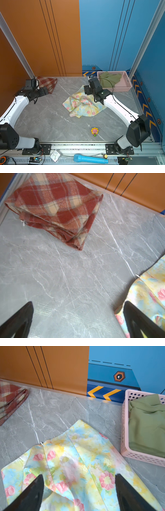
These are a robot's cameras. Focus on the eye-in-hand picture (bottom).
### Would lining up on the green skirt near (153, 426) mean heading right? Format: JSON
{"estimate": true}

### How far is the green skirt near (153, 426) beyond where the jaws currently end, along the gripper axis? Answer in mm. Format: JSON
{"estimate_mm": 227}

